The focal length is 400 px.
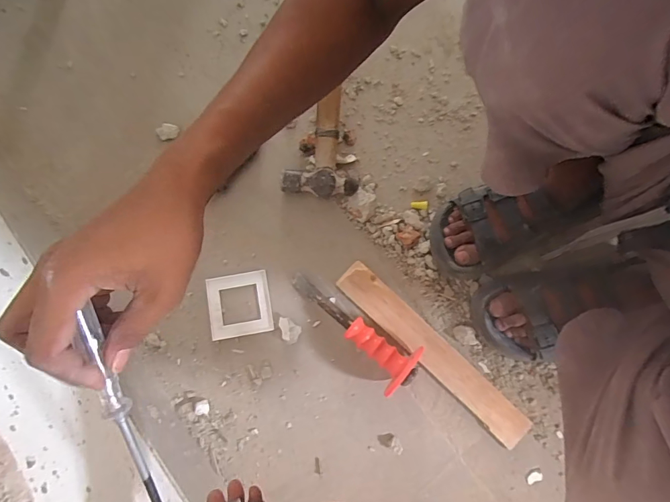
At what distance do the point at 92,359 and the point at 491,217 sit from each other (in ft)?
1.57

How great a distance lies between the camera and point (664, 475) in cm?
18.7

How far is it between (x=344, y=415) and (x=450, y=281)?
0.771 feet

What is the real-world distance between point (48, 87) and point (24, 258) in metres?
0.32

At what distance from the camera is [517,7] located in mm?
164

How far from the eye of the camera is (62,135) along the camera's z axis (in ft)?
1.95

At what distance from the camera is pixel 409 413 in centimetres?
55.9

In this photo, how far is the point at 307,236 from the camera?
59.6 cm

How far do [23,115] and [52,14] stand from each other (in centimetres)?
18.1

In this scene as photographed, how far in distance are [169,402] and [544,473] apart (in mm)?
504

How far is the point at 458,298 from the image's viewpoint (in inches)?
22.72

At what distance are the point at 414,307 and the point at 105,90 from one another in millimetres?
587

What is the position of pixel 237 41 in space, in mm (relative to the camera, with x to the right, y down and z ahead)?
(-161, -346, 637)

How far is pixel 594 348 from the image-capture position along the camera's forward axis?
15.80 inches

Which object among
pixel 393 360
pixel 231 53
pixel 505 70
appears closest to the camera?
pixel 505 70

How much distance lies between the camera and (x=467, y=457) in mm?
549

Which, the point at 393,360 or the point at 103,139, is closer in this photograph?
the point at 393,360

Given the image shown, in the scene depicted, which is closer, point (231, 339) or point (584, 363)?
point (584, 363)

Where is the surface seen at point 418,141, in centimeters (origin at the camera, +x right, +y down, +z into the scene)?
(12.9, -17.1, 62.0)

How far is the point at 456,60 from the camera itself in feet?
2.16

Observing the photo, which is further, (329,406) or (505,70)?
(329,406)

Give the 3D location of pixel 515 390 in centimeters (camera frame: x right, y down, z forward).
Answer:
(24.4, 18.8, 56.5)

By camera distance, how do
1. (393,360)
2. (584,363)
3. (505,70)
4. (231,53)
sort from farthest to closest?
(231,53)
(393,360)
(584,363)
(505,70)
